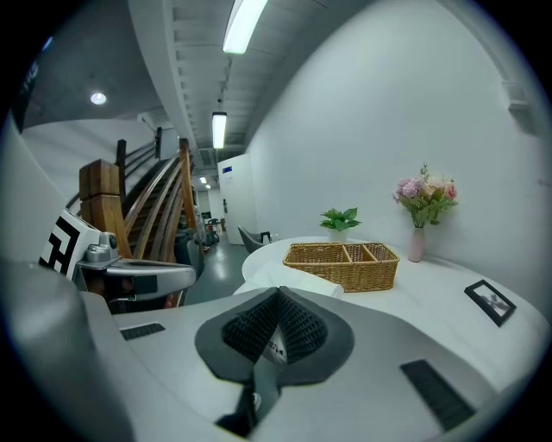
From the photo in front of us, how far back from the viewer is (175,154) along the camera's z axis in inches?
63.08

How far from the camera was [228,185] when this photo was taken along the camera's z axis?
9.692 ft

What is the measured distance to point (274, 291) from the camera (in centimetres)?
9.9

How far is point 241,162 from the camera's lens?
2709mm

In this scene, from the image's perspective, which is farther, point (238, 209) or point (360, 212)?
point (238, 209)

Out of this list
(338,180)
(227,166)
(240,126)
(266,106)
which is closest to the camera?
(338,180)

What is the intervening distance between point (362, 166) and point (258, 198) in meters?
2.06

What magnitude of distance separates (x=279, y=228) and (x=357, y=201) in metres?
1.17

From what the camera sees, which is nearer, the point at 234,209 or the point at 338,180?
the point at 338,180

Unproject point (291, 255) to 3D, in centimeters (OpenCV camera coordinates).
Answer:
(4.4, 10.9, 43.0)

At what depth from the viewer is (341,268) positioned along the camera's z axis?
0.983ft

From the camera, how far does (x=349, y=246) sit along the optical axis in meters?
0.40

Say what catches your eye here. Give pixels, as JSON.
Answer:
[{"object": "basket", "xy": [344, 261]}, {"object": "tissue", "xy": [297, 282]}]

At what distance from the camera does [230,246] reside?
10.784ft

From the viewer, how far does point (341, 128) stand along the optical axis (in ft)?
2.07

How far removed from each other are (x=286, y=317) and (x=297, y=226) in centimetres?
123.4

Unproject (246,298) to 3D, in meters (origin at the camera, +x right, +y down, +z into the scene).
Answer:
(-0.024, 0.055, 0.085)
